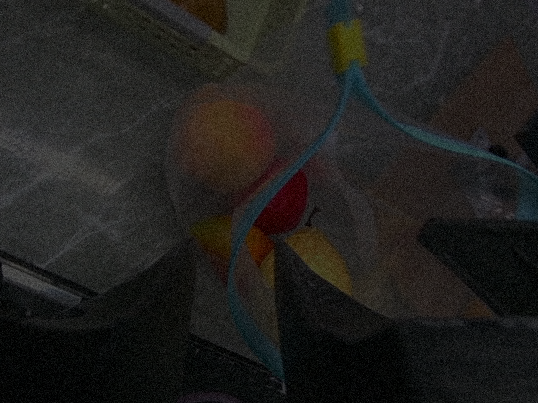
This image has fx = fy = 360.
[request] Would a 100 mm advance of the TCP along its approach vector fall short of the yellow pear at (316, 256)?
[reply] No.
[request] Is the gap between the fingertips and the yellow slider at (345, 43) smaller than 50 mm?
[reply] No.
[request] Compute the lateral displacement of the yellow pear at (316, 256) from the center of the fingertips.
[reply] Right by 52 mm.
